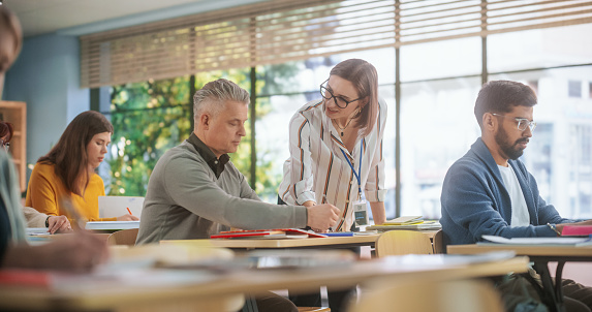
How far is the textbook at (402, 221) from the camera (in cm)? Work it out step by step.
Edge pixels: (384, 222), (422, 220)
True span ~ 18.7 cm
Apparent span = sqrt((422 - 384)**2 + (222 - 220)**2) = 38 px
Focal length ~ 690 px
Distance = focal length * true span / apparent span = 690 * 18.7 / 38 = 339.6 cm
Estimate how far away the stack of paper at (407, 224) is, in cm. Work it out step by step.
Edge pixels: (366, 227), (441, 226)
True span ~ 35.1 cm
Apparent span = sqrt((441 - 366)**2 + (227 - 226)**2) = 75 px
Distance = focal length * true span / apparent span = 690 * 35.1 / 75 = 322.9 cm
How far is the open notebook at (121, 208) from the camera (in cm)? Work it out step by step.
Edge pixels: (98, 206), (142, 206)
True span ~ 27.0 cm
Apparent span = 142 - 98 = 44 px
Distance = focal length * true span / apparent span = 690 * 27.0 / 44 = 423.4 cm
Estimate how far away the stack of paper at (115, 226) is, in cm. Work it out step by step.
Edge pixels: (85, 225), (139, 225)
True span ~ 28.5 cm
Apparent span = 139 - 85 = 54 px
Distance = focal length * true span / apparent span = 690 * 28.5 / 54 = 364.2 cm
